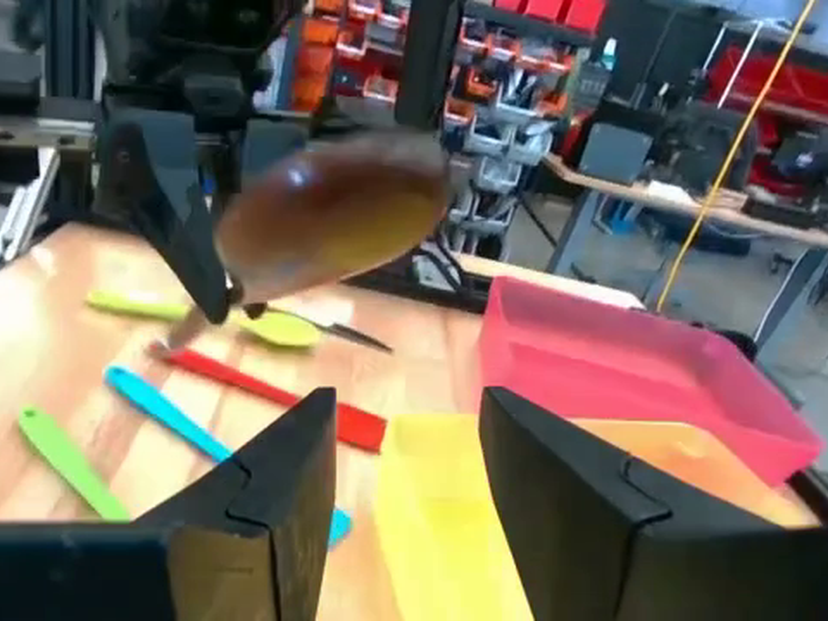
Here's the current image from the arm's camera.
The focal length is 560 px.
Q: What distance along the pointing axis separates the jaws from the spoon seen at 287,330 in cm? Tell me briefly.
A: Roughly 36.7 cm ahead of the tips.
Q: Would the yellow tray seen at 471,568 remain out ahead of the end effector after it moves 7 cm forward?
A: Yes
Q: Is the gripper going to be short of the green spatula seen at 42,430 even after moving 40 cm in the direction it points?
A: No
Q: Along the gripper frame's vertical axis, how far is the green spatula seen at 42,430 from where the gripper points in cm? Tell me briefly.
A: Estimate: 13.2 cm down.
